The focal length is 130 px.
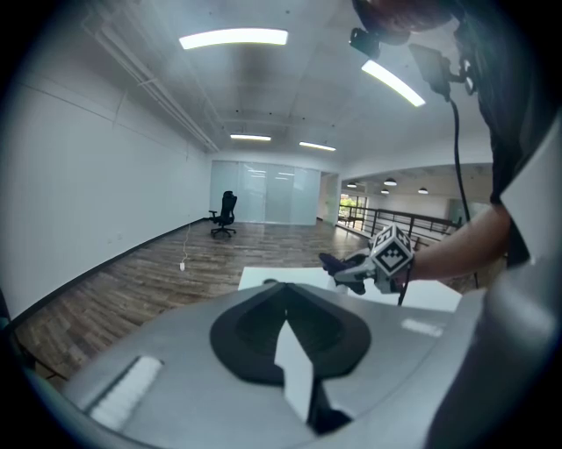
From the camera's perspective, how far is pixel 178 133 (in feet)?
7.821

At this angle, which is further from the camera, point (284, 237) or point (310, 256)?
point (284, 237)

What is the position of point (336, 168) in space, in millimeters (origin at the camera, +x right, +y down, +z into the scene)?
(2181, -2007, 4768)

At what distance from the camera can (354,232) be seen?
13.944 feet

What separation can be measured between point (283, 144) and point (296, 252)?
3.886 m

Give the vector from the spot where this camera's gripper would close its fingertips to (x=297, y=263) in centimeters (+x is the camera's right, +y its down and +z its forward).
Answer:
(25.5, 65.2, 195.9)

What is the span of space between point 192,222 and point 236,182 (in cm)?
195.0

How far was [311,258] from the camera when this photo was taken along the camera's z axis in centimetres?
228.6

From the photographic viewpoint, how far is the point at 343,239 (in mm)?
3444

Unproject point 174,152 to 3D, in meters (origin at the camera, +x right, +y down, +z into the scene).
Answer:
(-2.508, -1.603, 2.418)

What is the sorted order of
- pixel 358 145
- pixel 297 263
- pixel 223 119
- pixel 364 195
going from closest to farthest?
pixel 297 263, pixel 223 119, pixel 358 145, pixel 364 195

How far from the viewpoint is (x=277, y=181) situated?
15.065ft

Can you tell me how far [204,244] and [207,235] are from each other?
1.841ft

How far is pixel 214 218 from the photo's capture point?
9.372ft

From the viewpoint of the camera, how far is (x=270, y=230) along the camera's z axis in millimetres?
3864

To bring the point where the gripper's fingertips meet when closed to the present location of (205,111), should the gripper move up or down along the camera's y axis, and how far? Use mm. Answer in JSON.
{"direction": "up", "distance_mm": 2906}

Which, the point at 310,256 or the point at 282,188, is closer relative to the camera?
the point at 310,256

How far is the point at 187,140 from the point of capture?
2.807 m

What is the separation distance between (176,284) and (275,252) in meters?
1.649

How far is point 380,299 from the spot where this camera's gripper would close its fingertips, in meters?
0.478

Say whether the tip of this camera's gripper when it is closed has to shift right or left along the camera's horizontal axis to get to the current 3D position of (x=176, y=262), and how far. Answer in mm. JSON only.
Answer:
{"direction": "left", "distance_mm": 1576}

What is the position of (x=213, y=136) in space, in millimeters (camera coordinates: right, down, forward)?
(-2257, -2825, 3750)

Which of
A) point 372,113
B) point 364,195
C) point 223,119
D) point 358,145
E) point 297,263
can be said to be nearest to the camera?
point 297,263

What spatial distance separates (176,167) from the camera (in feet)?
8.602

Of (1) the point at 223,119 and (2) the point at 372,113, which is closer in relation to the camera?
(2) the point at 372,113

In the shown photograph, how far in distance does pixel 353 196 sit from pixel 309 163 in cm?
212.7

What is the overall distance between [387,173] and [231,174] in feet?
16.213
